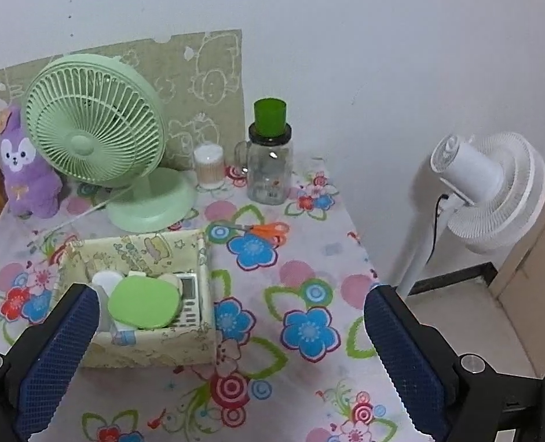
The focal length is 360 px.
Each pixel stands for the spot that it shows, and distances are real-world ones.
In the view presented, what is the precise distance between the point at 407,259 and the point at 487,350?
554mm

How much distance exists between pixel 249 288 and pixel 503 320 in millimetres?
1289

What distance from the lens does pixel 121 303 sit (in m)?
0.42

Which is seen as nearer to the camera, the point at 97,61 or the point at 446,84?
the point at 97,61

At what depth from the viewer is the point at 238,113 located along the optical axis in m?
0.67

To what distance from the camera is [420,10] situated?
1.902 ft

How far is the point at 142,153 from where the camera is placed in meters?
0.45

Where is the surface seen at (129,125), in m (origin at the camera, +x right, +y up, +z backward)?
(-0.177, 0.118, -0.406)

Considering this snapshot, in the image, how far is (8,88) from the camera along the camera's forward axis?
0.52 m

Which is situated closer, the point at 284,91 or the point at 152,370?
the point at 152,370

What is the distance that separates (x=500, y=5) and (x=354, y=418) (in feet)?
2.82

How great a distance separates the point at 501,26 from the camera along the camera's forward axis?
62.1cm

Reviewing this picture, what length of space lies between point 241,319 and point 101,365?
0.657ft

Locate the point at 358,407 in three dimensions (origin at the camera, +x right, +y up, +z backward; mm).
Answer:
(111, -230, -389)

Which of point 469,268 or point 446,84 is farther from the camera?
point 469,268

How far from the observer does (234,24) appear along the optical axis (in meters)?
0.55

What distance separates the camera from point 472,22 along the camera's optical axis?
60.9cm

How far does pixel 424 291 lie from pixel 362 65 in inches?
41.20

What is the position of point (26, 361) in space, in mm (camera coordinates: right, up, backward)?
(-61, -38, -70)

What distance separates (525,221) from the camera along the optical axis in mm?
599

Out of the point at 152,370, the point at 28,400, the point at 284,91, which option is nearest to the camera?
the point at 28,400

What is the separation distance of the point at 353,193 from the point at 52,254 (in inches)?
27.22

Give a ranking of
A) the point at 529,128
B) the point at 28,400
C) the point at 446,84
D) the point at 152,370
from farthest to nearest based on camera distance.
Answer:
the point at 529,128 > the point at 446,84 > the point at 152,370 > the point at 28,400
